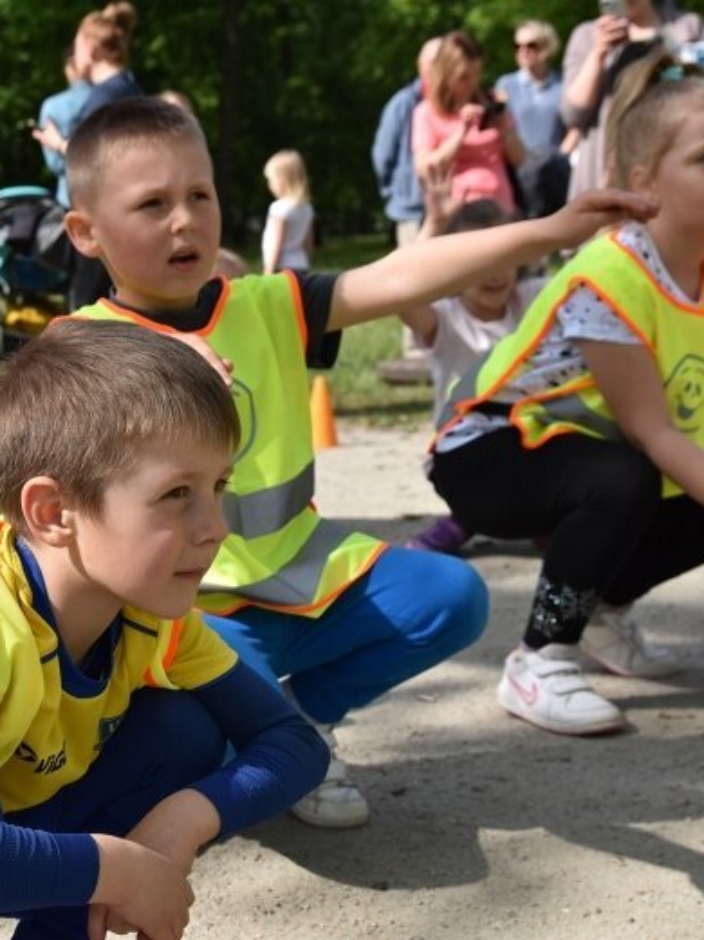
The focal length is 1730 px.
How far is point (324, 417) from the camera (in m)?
7.07
